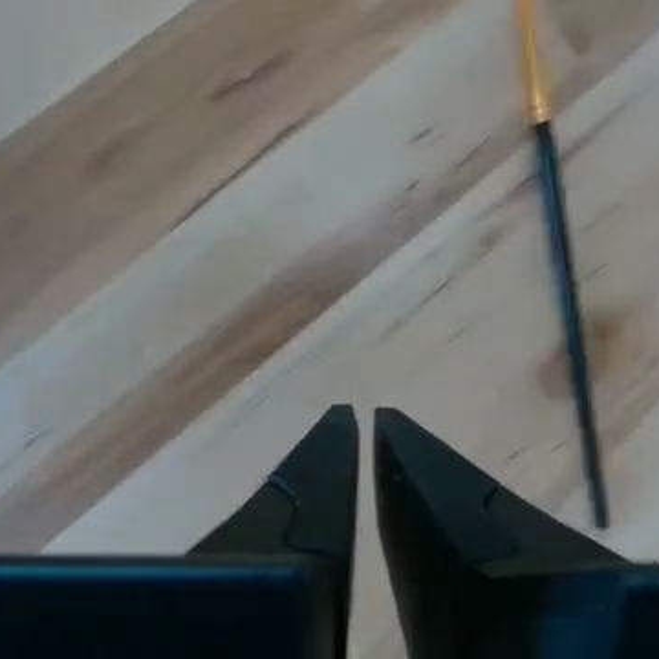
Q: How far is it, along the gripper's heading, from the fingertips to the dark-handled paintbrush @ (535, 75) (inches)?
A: 3.7in from the fingertips.
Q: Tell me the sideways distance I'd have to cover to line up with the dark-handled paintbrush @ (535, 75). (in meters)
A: Approximately 0.058m right.
